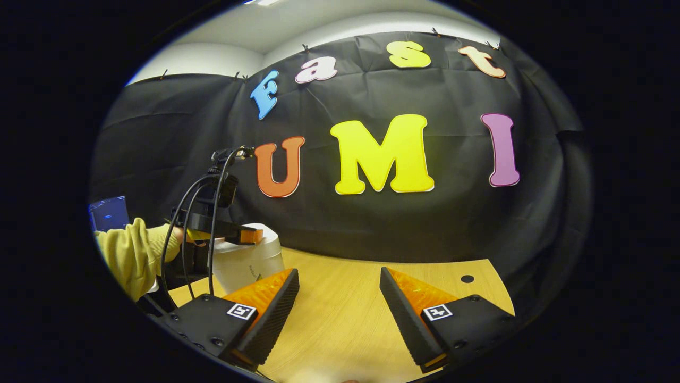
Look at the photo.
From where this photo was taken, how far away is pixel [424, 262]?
23.0in.

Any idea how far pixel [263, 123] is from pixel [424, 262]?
44.2in.

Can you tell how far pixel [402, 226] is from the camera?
22.7in.

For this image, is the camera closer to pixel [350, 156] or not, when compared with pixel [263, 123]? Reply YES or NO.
YES.

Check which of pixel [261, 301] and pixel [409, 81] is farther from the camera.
Pixel [409, 81].

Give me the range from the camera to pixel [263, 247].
14.1in.

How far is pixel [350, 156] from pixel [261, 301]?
23.3in.

